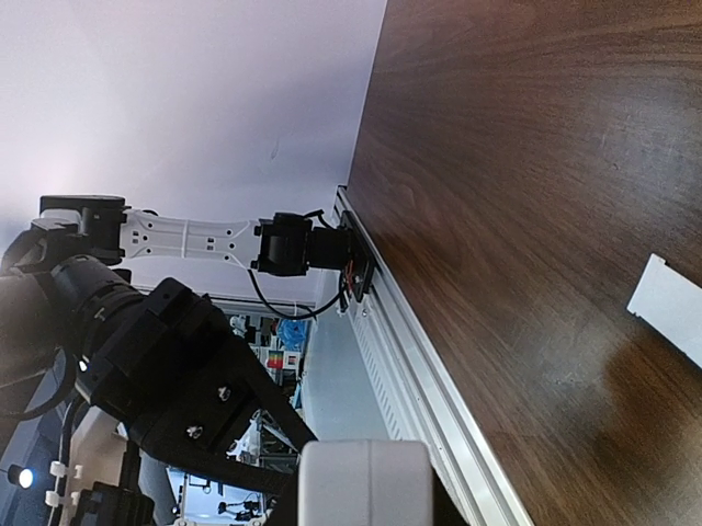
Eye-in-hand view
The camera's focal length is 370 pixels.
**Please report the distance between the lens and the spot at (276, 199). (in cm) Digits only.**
72.2

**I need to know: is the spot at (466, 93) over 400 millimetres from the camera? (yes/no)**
No.

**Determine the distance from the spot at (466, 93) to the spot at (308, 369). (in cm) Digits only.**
76.0

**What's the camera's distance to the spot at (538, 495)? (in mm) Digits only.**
160

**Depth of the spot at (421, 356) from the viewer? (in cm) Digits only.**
32.4

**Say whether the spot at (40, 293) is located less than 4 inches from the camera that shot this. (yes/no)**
No.

